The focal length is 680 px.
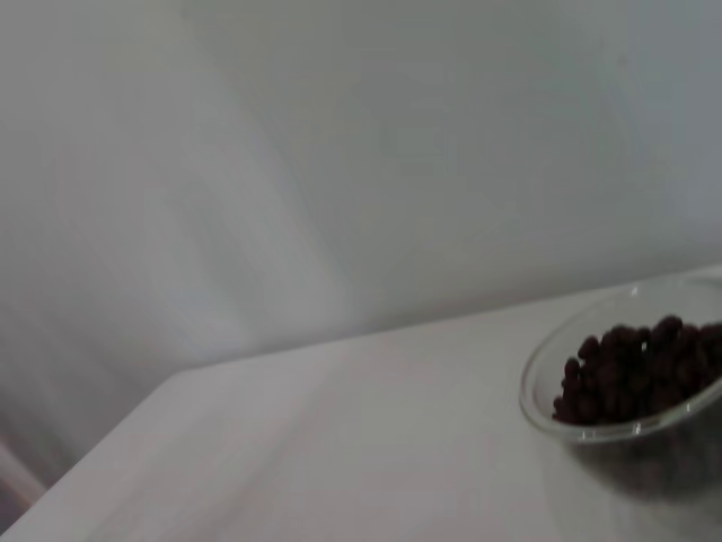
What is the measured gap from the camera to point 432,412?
43.4cm

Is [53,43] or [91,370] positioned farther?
[91,370]

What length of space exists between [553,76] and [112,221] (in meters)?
0.430

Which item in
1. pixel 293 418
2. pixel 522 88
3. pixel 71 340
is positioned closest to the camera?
pixel 522 88

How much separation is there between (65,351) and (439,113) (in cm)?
60.5

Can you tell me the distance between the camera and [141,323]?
2.402ft

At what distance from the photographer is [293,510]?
42.3 centimetres

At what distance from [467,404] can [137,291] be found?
1.346 feet

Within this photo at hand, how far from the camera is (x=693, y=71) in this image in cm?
36.2

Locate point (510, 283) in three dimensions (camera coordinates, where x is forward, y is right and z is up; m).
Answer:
(0.500, 0.104, -0.008)

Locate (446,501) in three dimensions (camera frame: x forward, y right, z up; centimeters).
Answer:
(36.0, 4.1, -12.0)

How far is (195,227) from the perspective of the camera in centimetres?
60.4

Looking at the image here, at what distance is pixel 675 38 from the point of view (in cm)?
35.6

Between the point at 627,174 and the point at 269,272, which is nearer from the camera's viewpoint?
the point at 627,174

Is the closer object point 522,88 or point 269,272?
point 522,88

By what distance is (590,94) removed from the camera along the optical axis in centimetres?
39.2

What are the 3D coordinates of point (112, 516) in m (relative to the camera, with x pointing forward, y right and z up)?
(0.547, -0.203, -0.193)

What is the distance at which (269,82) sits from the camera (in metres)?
0.481

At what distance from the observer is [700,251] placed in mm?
419

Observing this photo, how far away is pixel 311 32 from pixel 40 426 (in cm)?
80.4

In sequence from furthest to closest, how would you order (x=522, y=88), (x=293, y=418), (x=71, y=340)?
(x=71, y=340), (x=293, y=418), (x=522, y=88)

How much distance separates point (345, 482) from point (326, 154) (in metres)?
0.229

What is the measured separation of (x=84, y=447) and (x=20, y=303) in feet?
0.908
